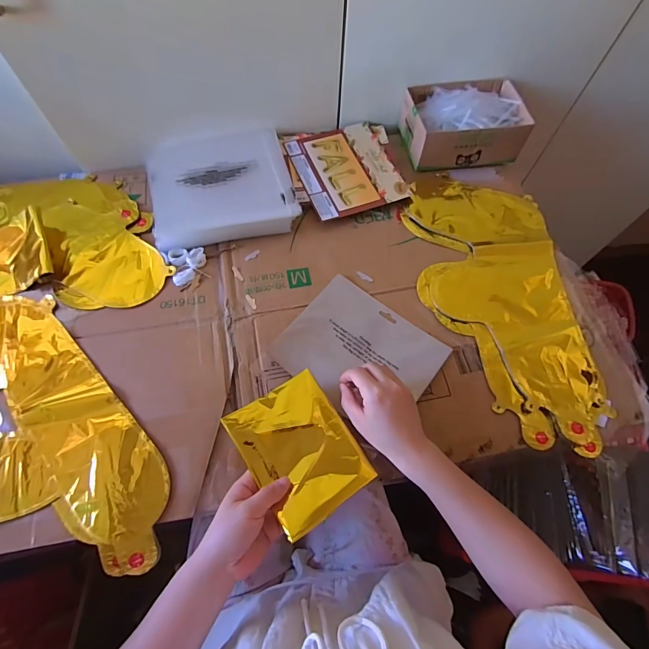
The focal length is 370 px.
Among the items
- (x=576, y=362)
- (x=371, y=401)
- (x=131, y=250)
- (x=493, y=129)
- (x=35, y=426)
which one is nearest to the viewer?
(x=371, y=401)

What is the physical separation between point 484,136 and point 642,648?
0.940 m

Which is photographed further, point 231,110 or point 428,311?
point 231,110

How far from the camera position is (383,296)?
53.8 cm

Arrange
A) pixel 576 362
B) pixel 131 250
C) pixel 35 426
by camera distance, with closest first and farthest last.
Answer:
pixel 35 426 → pixel 576 362 → pixel 131 250

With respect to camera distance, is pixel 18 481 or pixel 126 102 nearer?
pixel 18 481

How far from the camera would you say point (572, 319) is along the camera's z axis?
52.8 cm

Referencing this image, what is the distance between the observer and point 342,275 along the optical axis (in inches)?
21.51

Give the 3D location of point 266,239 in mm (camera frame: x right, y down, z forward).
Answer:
(-91, -131, 577)

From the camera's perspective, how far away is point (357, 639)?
0.271 m

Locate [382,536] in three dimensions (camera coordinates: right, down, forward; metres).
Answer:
(0.086, 0.318, 0.536)

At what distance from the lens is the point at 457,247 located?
57.6 cm

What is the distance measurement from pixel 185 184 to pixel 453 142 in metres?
0.438

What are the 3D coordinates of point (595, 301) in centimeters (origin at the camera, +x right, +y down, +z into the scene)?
(39.3, -3.1, 54.6)

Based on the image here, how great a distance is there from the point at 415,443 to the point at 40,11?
2.259ft

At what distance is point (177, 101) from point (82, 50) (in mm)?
128

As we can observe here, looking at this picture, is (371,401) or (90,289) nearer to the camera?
(371,401)

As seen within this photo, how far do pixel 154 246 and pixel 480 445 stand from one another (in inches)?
20.98

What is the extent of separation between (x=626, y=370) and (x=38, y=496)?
2.471 ft

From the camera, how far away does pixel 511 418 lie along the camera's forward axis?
0.470 meters

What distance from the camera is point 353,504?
0.531m

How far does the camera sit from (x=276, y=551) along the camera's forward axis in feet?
1.759

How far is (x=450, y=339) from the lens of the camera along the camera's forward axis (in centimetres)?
50.8
